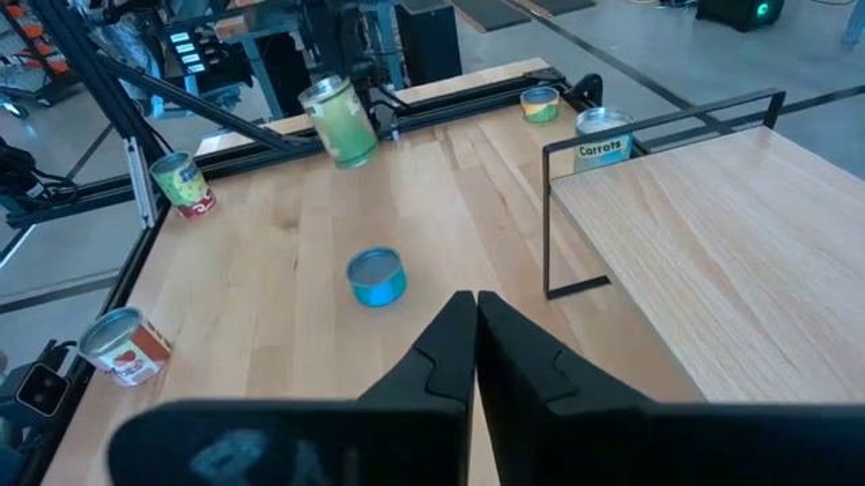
**Question:** To tow the teal can at 373,269 over to the red-labelled can at 125,346, which way should the robot drag it, left or right?
(a) right
(b) left
**Answer:** (b) left

**Question:** Taking error as where the robot ended minus where it should be, in image x increasing rightward: if it should be at the teal can at 373,269 but ended at the red-labelled can at 125,346, is the error positive or negative?
(a) positive
(b) negative
**Answer:** (b) negative

